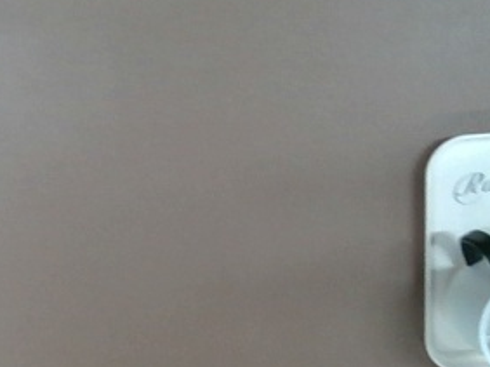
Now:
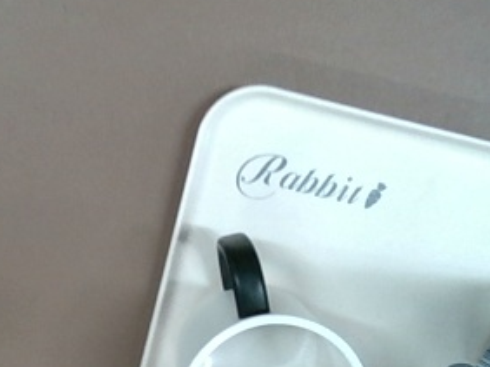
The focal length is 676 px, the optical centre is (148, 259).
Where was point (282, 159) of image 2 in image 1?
[479, 174]
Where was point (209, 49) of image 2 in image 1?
[416, 124]
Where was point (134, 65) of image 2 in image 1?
[372, 148]
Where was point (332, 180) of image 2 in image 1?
out of view
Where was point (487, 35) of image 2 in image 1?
out of view
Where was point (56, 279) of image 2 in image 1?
[356, 291]
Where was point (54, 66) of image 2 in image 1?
[324, 165]
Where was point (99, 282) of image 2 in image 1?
[384, 285]
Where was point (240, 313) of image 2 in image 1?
out of view
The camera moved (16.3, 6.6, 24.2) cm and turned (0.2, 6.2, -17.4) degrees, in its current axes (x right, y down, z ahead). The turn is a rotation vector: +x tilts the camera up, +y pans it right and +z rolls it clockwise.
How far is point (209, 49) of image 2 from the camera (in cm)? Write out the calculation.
In image 1: (416, 124)
Lens distortion: small
With the camera's turn undone = (416, 124) rotated by (-0.2, -6.2, 17.4) degrees = (362, 204)
Disparity in y = 204 - 49 = 155 px
Pixels from centre = 204 - 259 = -55 px
Depth = (focal length * move down - pixels from centre * move ahead) / disparity = (676 * 6.6 - (-55) * 24.2) / 155 = (4461.6 - (-1331)) / 155 = 5792.6 / 155 = 37.4 cm
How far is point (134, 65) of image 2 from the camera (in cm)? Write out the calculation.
In image 1: (372, 148)
Lens distortion: small
With the camera's turn undone = (372, 148) rotated by (-0.2, -6.2, 17.4) degrees = (316, 213)
Disparity in x = 316 - 134 = 182 px
Pixels from centre = 316 - 148 = 168 px
Depth = (focal length * move right - pixels from centre * move ahead) / disparity = (676 * 16.3 - 168 * 24.2) / 182 = (11018.8 - 4065.6) / 182 = 6953.2 / 182 = 38.2 cm
